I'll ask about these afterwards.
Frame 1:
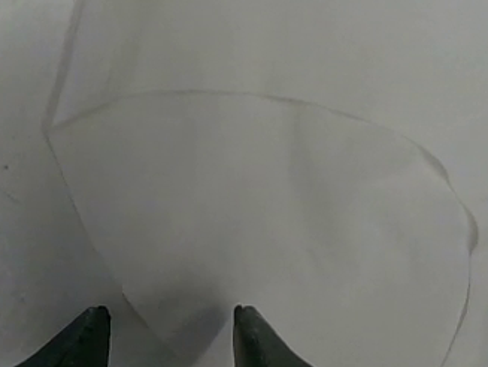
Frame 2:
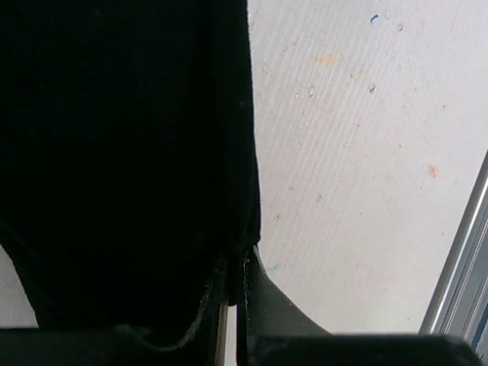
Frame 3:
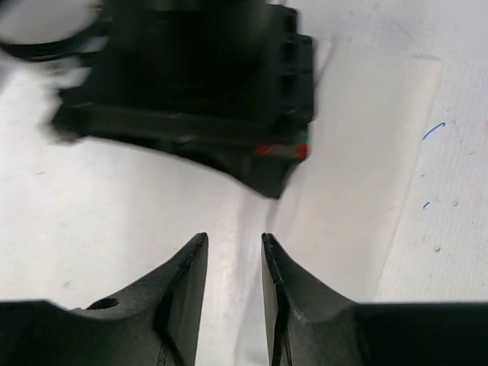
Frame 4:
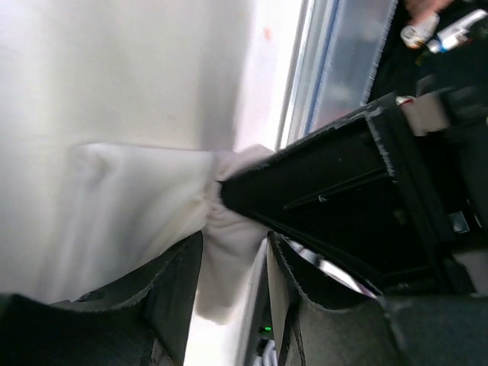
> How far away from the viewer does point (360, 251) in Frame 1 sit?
16.5 cm
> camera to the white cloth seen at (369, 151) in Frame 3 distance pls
20.3 cm
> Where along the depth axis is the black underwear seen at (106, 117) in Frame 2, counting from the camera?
11.9 cm
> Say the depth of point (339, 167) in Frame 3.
20.6 cm
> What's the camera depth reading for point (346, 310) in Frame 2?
20.4 cm
